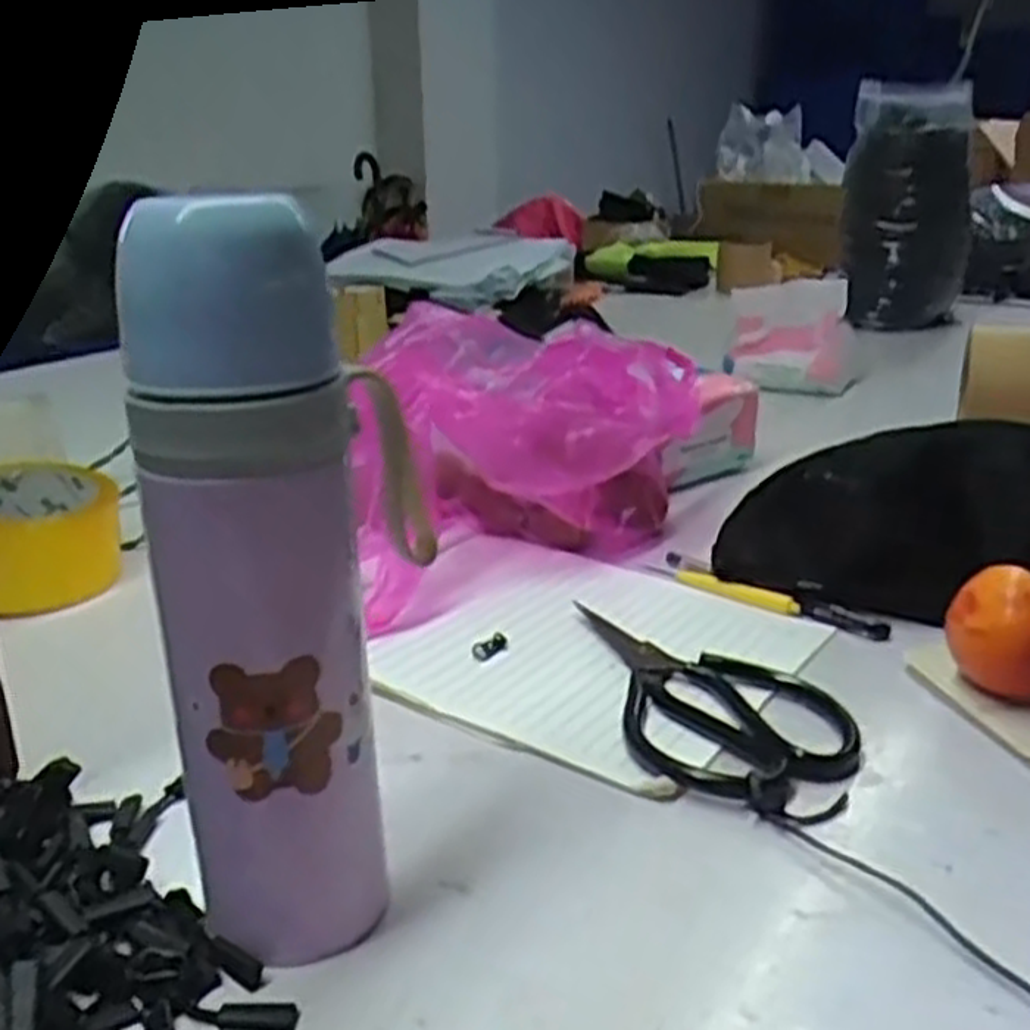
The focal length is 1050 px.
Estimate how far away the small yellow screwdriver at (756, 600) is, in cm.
59.3
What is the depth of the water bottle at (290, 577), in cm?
34.5
